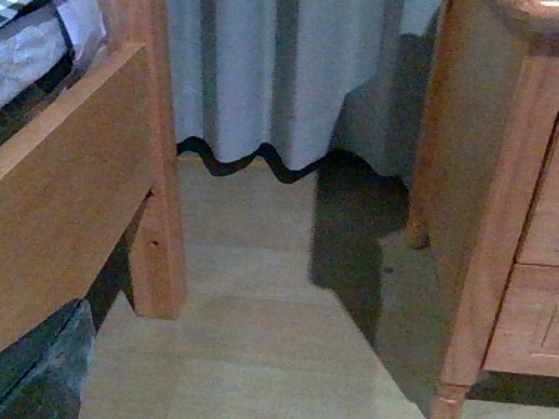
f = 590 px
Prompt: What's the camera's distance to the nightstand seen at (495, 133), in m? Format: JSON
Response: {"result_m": 0.494}

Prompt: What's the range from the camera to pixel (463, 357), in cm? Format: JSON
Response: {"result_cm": 62.9}

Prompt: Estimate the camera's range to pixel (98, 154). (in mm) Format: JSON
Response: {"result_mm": 507}

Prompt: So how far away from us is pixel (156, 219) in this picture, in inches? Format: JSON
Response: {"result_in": 28.0}

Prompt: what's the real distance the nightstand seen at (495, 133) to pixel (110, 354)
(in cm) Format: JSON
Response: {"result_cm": 55.2}

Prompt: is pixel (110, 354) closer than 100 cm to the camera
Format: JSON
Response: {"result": true}

